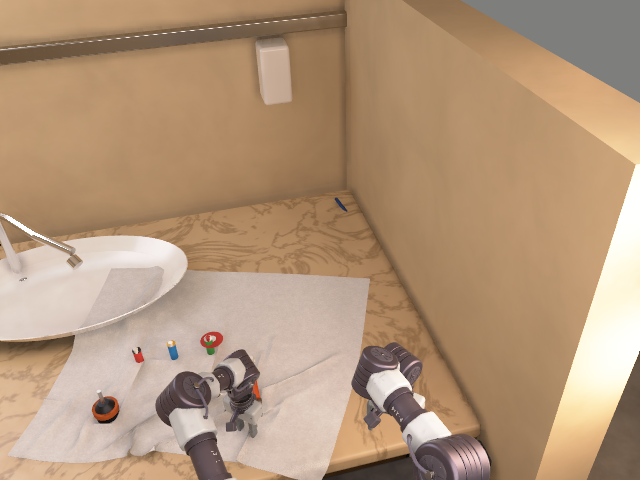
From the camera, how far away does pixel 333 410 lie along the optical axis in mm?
1779

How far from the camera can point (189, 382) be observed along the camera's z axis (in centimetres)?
130.3

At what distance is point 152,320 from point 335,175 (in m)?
1.167

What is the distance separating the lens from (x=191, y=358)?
1.942 metres

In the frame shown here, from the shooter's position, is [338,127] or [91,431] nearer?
[91,431]

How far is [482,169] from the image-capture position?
56.89 inches

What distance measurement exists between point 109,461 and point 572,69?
1.573 metres

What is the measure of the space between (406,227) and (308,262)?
1.535ft

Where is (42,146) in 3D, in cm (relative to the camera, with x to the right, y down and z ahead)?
(-114.8, -38.7, 242.1)

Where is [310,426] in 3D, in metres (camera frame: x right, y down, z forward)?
(-0.028, 0.553, 1.736)

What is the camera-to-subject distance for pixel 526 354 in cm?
138.7

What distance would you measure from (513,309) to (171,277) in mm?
1342

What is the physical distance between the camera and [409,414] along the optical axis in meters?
1.025

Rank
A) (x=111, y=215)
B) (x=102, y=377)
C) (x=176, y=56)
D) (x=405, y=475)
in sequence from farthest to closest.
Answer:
(x=111, y=215) > (x=176, y=56) > (x=102, y=377) > (x=405, y=475)

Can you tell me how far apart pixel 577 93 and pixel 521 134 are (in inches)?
5.28

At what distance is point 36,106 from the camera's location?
2324 millimetres

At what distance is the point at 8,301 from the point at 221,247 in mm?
832

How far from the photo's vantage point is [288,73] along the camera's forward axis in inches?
93.30

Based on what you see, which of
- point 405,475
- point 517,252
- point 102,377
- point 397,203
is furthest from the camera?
point 397,203

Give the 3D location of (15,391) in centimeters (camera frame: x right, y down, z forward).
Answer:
(-98.1, 48.8, 188.6)

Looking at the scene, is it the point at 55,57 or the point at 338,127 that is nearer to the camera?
the point at 55,57

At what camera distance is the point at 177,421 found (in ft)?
4.127

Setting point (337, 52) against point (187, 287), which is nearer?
point (187, 287)
